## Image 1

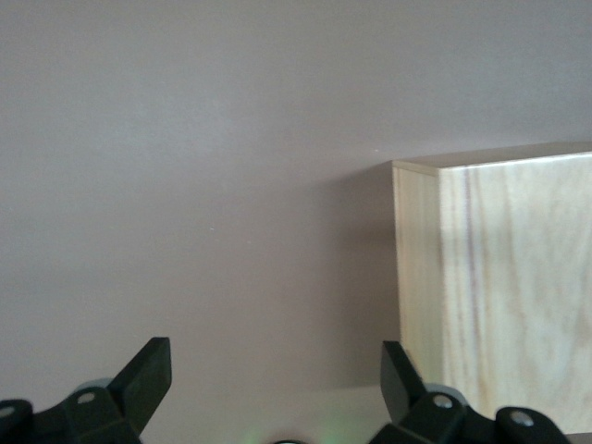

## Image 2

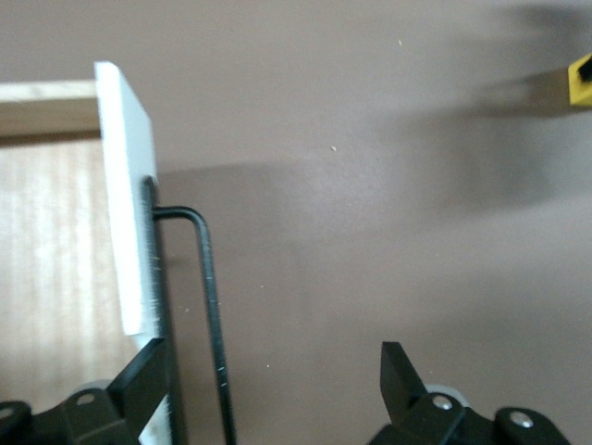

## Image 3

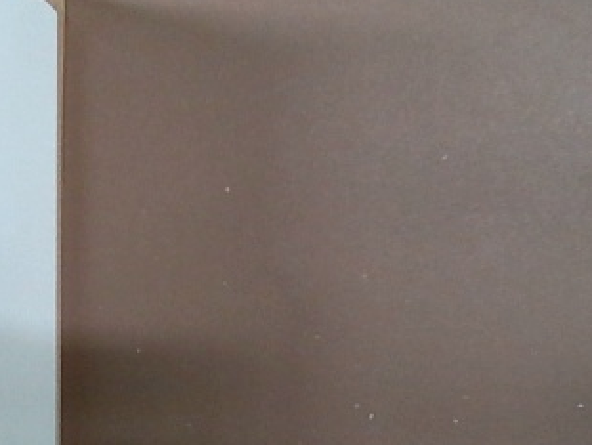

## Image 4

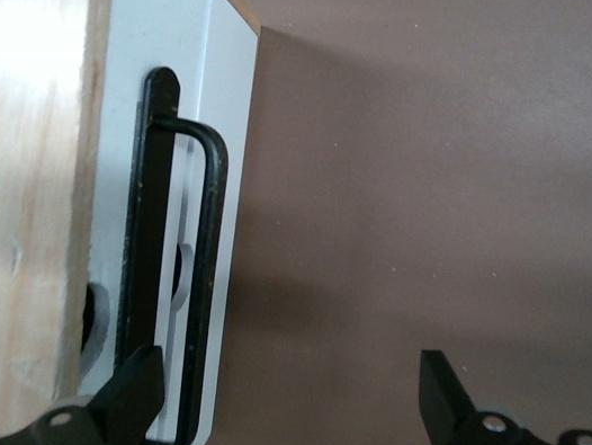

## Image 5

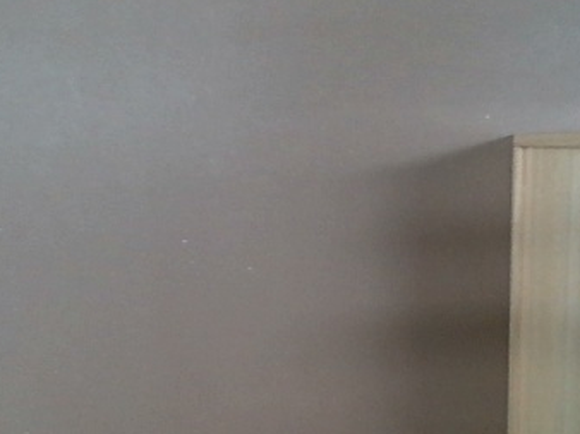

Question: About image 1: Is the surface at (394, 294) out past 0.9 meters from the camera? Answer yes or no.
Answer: No

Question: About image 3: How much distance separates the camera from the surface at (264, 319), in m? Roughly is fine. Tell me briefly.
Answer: Somewhere near 0.30 meters.

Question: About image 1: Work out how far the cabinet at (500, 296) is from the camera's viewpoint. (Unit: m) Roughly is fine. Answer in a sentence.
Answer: It's 0.40 meters away.

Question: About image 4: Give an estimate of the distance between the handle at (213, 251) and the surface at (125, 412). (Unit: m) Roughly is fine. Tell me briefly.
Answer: 0.09 meters or so.

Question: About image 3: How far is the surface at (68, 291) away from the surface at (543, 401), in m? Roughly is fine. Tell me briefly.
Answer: Roughly 0.19 meters in a straight line.

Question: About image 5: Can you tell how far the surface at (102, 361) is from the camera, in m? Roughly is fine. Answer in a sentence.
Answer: The surface at (102, 361) sits about 0.64 meters away.

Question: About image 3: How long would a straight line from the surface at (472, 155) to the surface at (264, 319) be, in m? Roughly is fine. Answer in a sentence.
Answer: It comes to 0.10 meters.

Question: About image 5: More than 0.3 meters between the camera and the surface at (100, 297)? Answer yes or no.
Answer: Yes

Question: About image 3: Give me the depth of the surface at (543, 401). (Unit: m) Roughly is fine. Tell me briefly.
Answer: Maybe 0.29 meters.

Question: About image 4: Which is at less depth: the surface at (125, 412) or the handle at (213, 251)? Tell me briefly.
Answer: Closer: the surface at (125, 412)

